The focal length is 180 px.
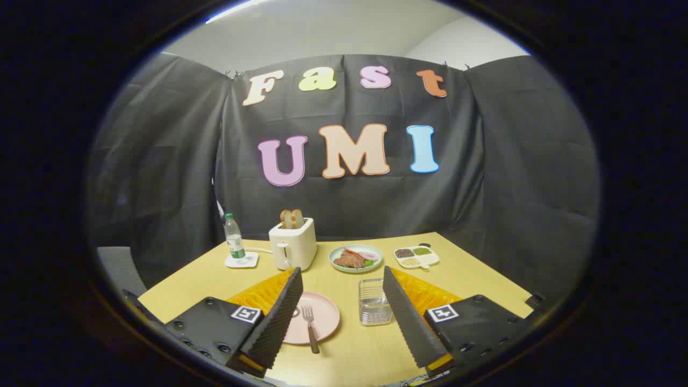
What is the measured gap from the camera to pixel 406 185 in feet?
2.832

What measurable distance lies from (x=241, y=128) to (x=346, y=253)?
0.968 meters

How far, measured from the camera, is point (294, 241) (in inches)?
20.45

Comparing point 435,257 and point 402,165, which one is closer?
point 435,257

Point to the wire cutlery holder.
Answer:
(372, 302)

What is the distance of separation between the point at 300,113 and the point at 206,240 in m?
1.014

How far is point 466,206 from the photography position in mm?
822

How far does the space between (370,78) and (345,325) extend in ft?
4.007

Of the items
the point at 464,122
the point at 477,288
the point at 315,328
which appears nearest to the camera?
the point at 315,328

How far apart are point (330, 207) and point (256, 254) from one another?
44.6 cm

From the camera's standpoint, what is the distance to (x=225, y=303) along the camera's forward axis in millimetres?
62

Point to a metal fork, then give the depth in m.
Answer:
(310, 328), 0.283 m

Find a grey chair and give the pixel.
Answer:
[121,269]

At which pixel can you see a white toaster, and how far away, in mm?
(293, 246), 519 mm

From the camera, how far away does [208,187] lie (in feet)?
2.641

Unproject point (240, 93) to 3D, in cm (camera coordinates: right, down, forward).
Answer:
(-71.6, -82.3, 78.1)

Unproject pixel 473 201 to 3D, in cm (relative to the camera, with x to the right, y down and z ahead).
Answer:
(72.3, 0.3, 82.4)

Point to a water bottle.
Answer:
(233, 239)

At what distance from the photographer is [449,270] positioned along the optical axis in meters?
0.486

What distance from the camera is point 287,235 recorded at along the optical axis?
0.517m

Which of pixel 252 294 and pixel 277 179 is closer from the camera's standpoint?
pixel 252 294

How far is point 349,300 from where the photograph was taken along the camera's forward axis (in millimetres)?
404
